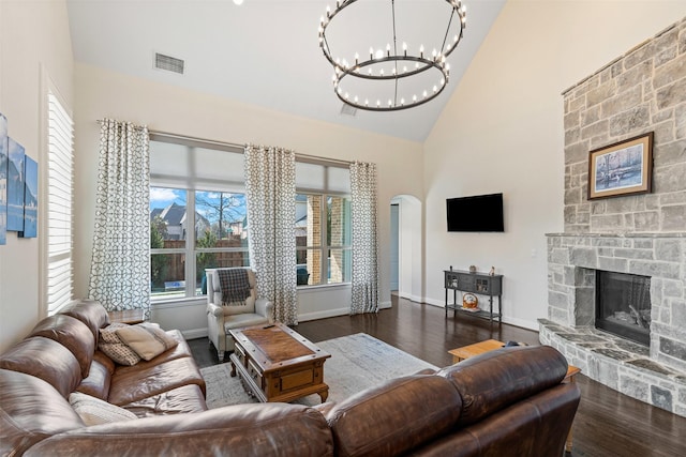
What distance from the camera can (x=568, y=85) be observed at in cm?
432

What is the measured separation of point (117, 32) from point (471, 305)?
6343mm

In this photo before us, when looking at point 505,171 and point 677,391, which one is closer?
point 677,391

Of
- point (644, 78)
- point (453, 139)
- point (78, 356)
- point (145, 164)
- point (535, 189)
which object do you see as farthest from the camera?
point (453, 139)

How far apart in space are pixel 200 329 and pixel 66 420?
384 centimetres

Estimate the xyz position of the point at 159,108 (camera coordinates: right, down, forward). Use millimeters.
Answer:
(-2484, -1622, 4234)

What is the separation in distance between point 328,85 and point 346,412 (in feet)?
16.3

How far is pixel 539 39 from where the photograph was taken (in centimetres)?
465

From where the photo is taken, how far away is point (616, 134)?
11.8ft

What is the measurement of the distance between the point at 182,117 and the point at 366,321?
4255 mm

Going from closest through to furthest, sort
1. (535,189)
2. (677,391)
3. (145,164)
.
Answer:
(677,391) → (145,164) → (535,189)

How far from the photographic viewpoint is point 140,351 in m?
2.68

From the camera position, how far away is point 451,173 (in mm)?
6152

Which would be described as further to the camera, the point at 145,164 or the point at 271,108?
the point at 271,108

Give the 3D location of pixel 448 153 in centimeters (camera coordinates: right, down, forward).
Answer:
(210, -149, 622)

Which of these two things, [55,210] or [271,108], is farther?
[271,108]

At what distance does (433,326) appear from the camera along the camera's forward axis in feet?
16.6

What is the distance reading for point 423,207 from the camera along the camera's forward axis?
22.2ft

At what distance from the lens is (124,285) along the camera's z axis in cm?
390

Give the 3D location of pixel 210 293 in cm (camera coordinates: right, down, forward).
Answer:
(-180, 89, 425)

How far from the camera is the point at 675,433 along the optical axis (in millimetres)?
2350

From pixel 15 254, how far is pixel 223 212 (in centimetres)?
292

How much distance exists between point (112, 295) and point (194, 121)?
254 cm
